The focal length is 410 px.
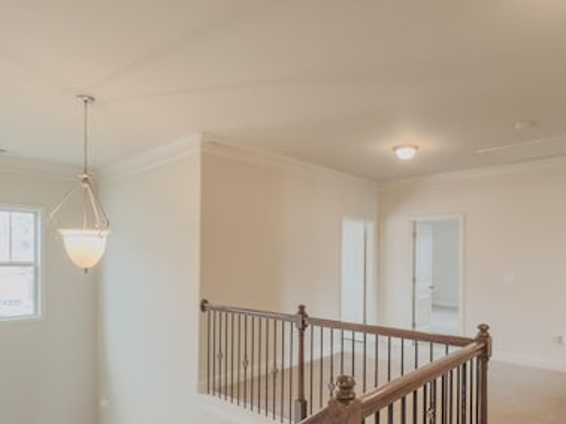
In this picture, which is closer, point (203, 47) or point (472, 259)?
point (203, 47)

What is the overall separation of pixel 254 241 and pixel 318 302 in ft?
4.26

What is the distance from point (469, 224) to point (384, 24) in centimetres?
383

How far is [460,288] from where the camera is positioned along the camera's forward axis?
5.36 meters

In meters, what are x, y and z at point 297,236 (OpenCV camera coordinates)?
(0.22, 0.34, 5.27)

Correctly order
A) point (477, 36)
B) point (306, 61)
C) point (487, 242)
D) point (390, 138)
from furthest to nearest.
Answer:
point (487, 242)
point (390, 138)
point (306, 61)
point (477, 36)

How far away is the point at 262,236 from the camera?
4.91m

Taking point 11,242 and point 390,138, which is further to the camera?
point 11,242

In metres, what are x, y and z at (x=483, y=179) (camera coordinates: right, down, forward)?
(2.66, -0.41, 5.30)

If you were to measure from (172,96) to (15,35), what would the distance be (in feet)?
3.46

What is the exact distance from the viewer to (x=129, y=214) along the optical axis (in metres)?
5.52

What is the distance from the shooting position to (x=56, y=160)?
5702 mm

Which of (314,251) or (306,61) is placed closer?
(306,61)

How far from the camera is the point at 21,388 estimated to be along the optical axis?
535cm

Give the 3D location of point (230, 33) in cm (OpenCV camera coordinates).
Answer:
(-27, -98, 249)

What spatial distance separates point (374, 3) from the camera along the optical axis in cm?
214

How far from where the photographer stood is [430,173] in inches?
228

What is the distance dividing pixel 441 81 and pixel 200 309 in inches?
120

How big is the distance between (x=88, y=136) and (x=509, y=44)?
3.99 m

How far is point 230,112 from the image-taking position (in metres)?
3.78

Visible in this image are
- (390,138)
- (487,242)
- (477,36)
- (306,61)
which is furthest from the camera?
(487,242)

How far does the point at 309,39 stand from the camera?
8.25ft

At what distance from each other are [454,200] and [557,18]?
3.68 metres
